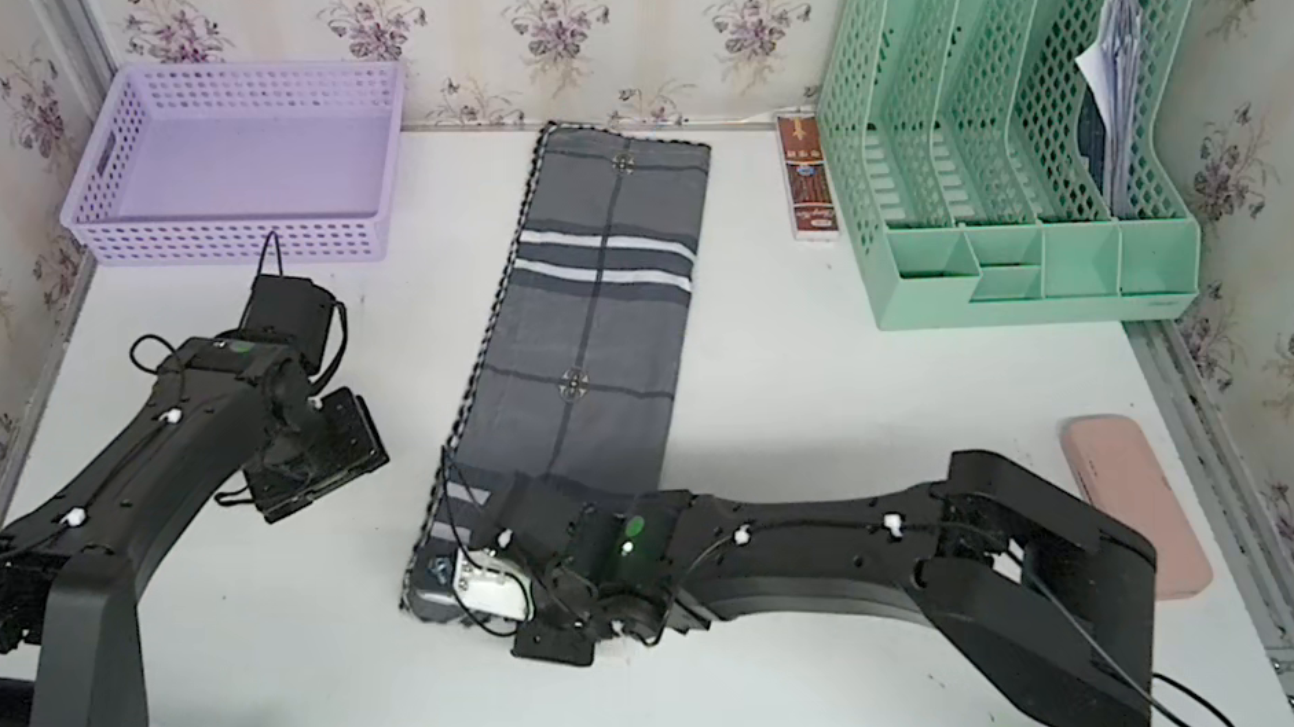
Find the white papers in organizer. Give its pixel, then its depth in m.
(1109, 72), 0.938 m
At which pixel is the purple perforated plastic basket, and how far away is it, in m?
(213, 151), 1.235 m
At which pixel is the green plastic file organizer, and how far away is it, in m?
(1010, 117), 1.090 m
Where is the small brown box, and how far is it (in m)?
(816, 209), 1.144 m
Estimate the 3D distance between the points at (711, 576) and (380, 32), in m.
0.79
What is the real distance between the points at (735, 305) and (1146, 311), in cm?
43.0
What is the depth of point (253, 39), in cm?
116.3
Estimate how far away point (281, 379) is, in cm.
64.8
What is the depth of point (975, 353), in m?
1.03
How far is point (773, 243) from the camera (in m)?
1.13
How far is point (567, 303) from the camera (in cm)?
106.4
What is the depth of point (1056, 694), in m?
0.47
